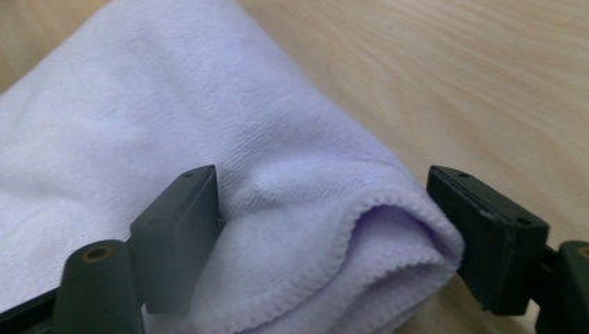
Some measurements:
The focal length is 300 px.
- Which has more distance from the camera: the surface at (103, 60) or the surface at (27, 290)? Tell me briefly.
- Looks like the surface at (103, 60).
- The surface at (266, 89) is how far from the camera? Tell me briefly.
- About 11.2 centimeters.
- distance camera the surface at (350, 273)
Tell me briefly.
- The camera is 7.2 centimeters from the surface at (350, 273).
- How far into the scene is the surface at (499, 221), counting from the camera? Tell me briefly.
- 6.5 centimeters or so.
